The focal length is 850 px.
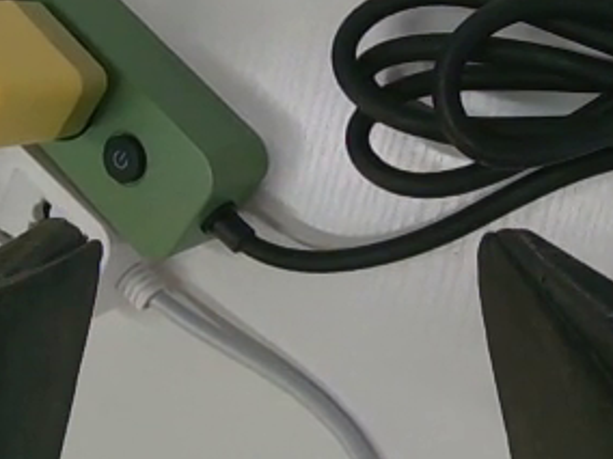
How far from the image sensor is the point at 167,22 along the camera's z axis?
0.911ft

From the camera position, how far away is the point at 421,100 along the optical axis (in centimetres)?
23.3

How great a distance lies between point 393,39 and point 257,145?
2.68 inches

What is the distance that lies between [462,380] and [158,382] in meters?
0.119

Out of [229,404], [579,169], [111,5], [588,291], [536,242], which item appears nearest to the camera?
[588,291]

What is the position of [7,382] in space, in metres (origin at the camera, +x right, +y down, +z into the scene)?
(-0.038, 0.019, 0.109)

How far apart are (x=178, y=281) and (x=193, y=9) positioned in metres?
0.096

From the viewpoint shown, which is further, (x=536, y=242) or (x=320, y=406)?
(x=320, y=406)

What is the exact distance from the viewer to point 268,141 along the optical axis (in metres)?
0.271

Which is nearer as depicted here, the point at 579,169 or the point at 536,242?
the point at 536,242

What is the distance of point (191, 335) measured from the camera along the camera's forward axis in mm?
307

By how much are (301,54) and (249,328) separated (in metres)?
0.096

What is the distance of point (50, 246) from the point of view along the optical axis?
0.128m

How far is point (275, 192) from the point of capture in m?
0.275

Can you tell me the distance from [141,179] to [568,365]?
18.4 centimetres

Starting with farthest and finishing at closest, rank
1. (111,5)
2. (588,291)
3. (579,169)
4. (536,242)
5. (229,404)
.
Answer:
(229,404)
(111,5)
(579,169)
(536,242)
(588,291)

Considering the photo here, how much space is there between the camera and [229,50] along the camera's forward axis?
26.9 cm

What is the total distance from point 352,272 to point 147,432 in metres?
0.116

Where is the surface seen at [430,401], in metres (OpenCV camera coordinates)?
(0.038, 0.052, 0.267)

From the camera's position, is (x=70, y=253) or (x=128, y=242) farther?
(x=128, y=242)

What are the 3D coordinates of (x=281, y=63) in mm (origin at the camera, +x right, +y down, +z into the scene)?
(-8, -52, 261)

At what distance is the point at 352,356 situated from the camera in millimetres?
277

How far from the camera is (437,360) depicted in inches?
10.33
